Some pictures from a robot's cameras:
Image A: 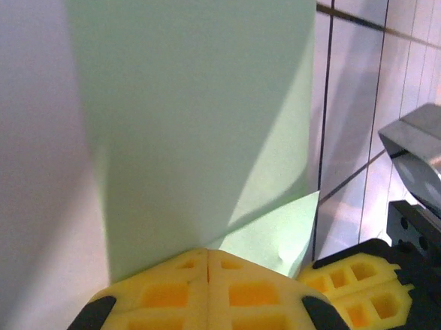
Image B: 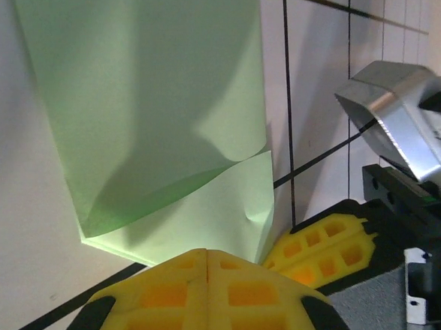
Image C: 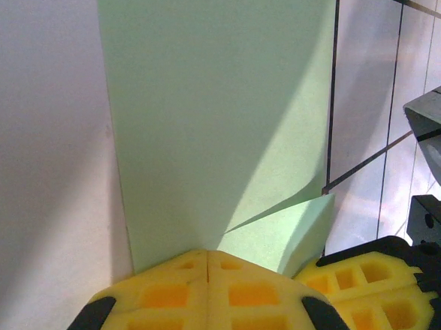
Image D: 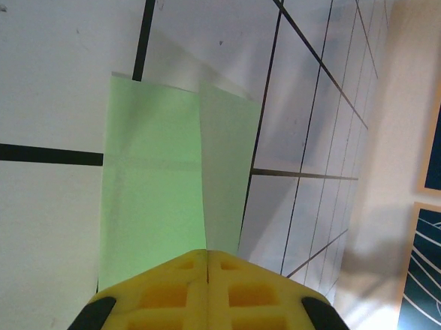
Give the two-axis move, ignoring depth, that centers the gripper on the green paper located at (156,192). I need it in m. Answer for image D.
left by 0.018, up by 0.009
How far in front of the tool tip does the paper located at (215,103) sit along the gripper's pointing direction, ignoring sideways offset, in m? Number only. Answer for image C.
0.018
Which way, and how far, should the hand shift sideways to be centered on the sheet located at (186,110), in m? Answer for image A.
left by 0.005
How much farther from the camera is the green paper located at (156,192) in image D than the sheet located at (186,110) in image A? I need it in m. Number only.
0.032
